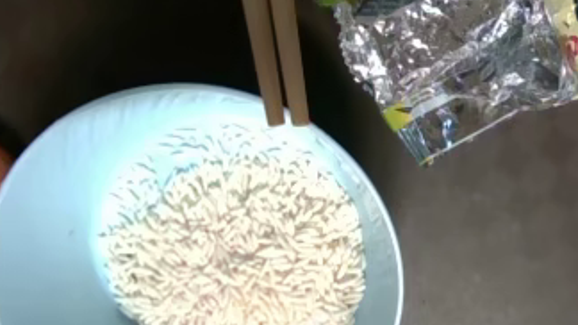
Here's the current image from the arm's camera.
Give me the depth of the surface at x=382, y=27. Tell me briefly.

Around 18.0 centimeters.

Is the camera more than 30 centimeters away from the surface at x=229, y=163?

no

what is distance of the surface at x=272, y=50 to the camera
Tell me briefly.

14.3 centimeters.

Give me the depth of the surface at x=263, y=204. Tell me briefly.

About 20.5 centimeters.

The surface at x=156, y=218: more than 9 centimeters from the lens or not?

yes

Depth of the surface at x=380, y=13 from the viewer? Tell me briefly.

Close to 14.7 centimeters.

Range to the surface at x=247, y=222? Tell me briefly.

Somewhere near 20.5 centimeters.

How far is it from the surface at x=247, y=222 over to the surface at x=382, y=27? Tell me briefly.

About 7.9 centimeters apart.

